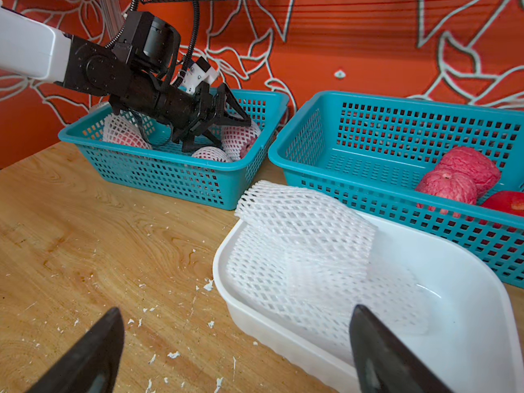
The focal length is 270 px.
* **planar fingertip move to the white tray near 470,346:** right by 20.7 centimeters, down by 15.7 centimeters
